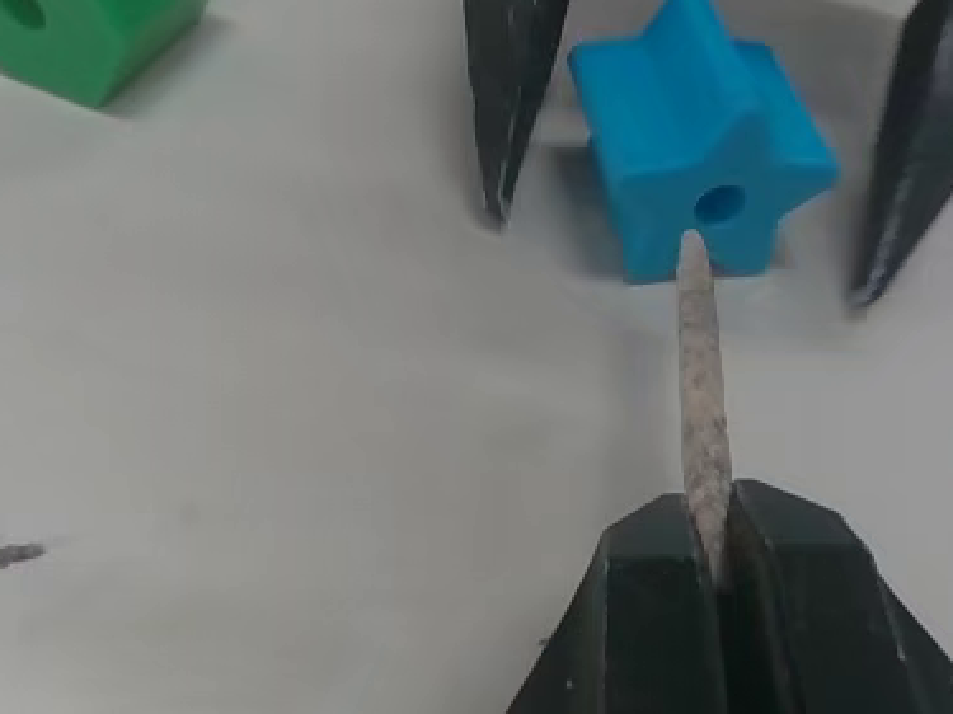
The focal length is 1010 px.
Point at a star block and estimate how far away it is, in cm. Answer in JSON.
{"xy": [700, 166], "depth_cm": 13.2}
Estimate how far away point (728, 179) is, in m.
0.134
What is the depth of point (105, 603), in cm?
11.3
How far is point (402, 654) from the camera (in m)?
0.113
